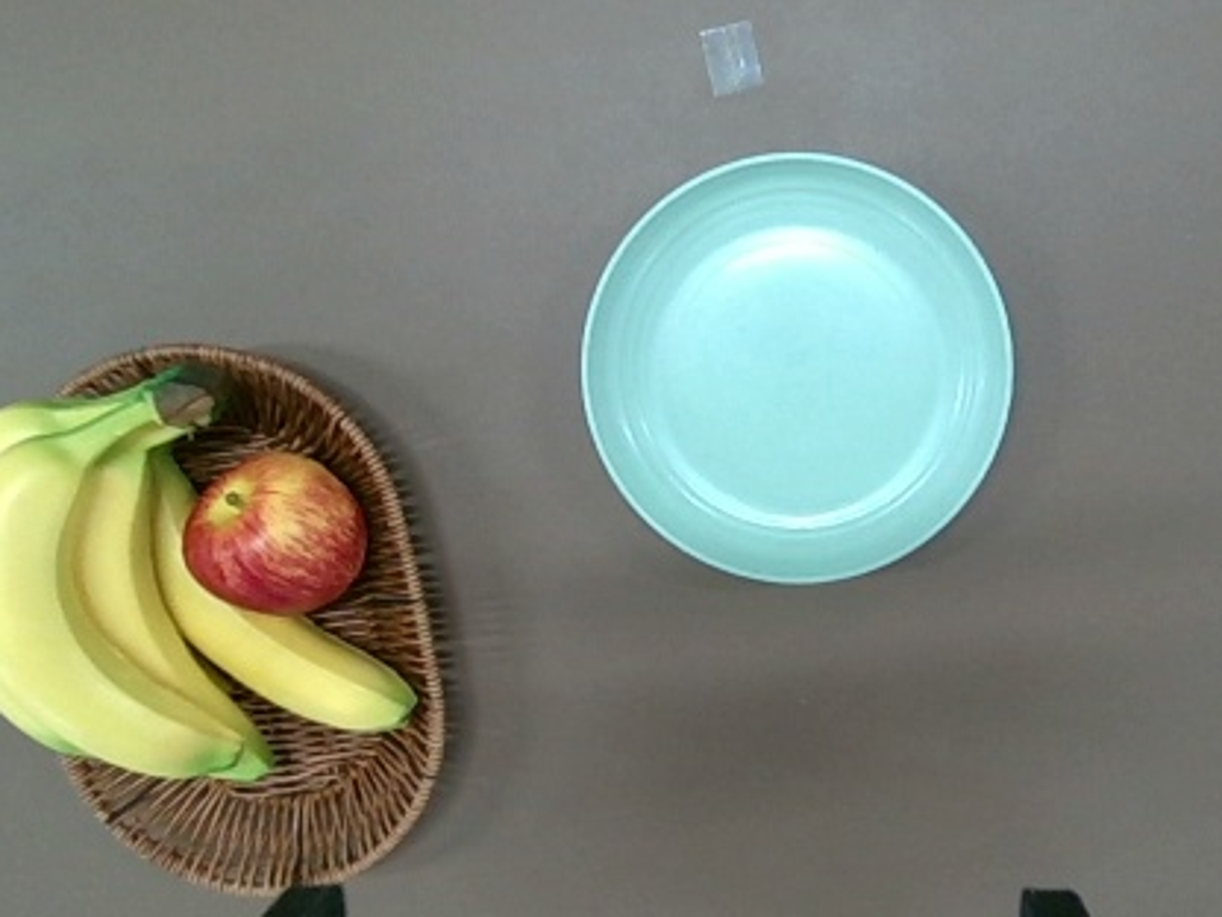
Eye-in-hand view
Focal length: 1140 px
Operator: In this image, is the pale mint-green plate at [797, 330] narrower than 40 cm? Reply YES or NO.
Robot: YES
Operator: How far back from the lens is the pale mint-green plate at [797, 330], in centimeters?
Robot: 54 cm
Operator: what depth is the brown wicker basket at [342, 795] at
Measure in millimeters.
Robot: 586 mm
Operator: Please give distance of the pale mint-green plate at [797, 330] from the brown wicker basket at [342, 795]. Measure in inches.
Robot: 13 in
